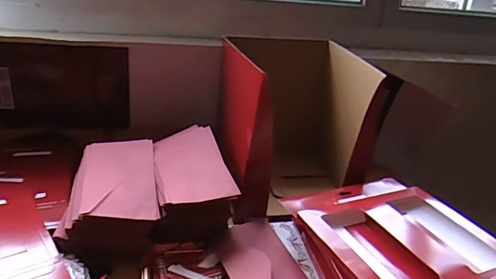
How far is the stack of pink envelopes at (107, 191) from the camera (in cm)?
59.4
